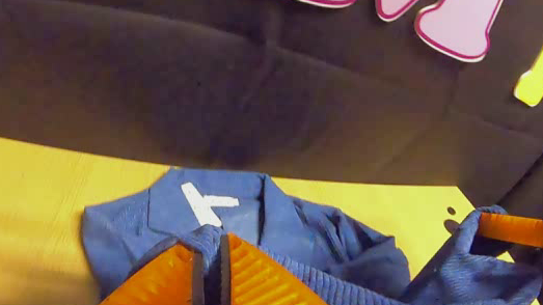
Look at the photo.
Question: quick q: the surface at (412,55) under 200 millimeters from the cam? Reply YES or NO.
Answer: NO

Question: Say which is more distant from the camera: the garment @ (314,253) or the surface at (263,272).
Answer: garment @ (314,253)

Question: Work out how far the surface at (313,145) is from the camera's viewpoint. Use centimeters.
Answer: 52

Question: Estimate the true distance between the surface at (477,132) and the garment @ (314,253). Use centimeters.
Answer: 41

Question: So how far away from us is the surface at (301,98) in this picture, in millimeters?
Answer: 450

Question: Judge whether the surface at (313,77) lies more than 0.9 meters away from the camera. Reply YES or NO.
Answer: NO

